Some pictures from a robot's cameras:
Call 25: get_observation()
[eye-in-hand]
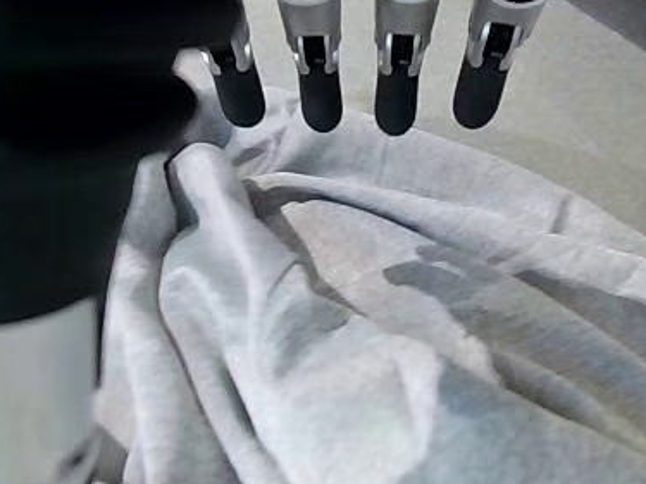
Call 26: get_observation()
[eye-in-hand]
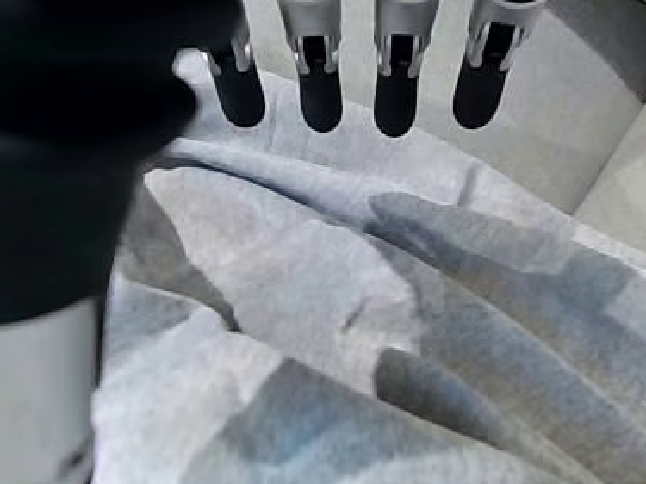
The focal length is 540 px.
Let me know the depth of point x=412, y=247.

Around 8.3 in

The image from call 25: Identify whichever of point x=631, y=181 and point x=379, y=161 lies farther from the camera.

Point x=631, y=181

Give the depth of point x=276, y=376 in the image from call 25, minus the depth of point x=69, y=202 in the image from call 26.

3.6 in

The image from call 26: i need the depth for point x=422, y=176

Around 10.0 in

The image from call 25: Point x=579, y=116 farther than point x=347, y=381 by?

Around 11.2 in

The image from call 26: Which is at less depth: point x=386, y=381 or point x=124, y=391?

Point x=124, y=391

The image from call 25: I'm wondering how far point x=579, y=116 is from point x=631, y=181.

Around 2.7 in

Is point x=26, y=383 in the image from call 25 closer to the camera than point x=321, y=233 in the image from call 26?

Yes

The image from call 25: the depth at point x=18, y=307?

Around 2.2 in

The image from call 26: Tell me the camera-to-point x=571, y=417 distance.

Around 6.0 in

